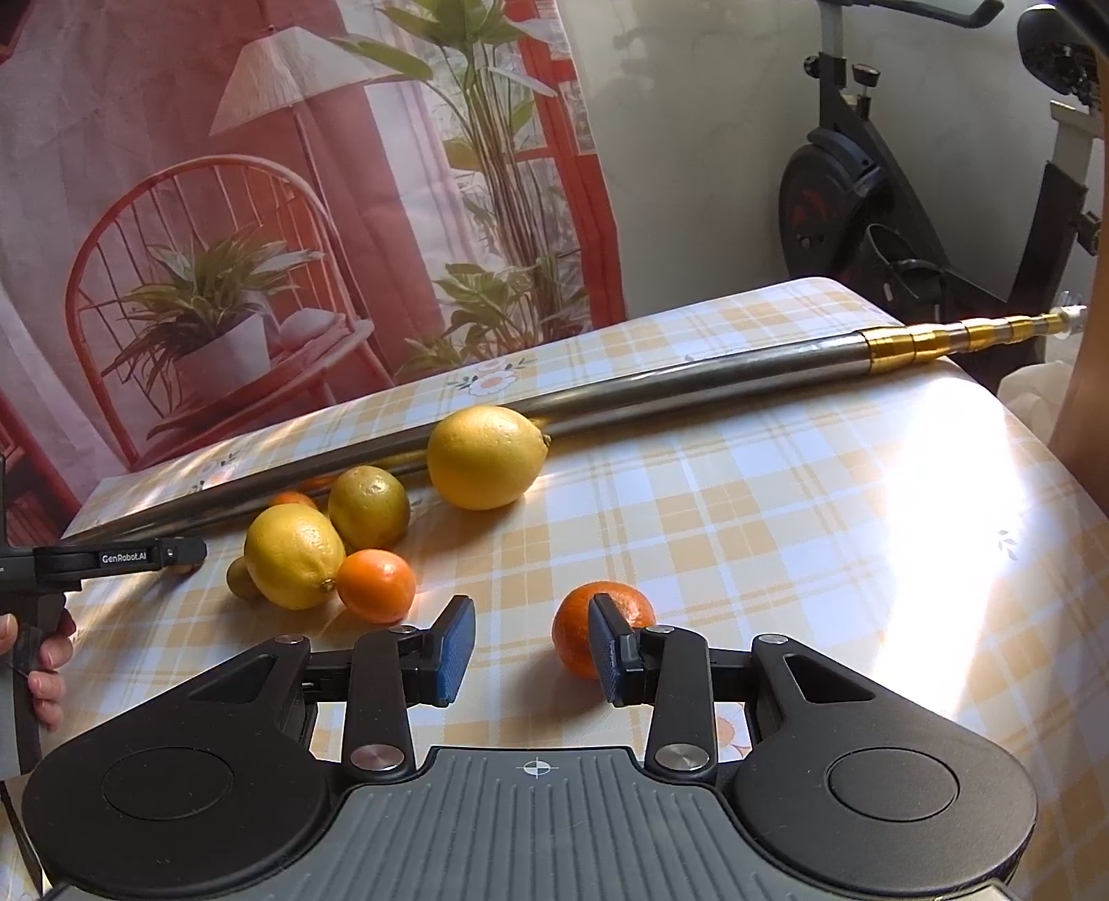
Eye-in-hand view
I want a half-size crop that excludes the orange @ <375, 583>. Which half do I discard, left or right?
(A) right
(B) left
-> (B) left
To drag the orange @ <375, 583> toward the centre of the photo, which way should it be pulled, right or left?
(A) left
(B) right
-> (B) right
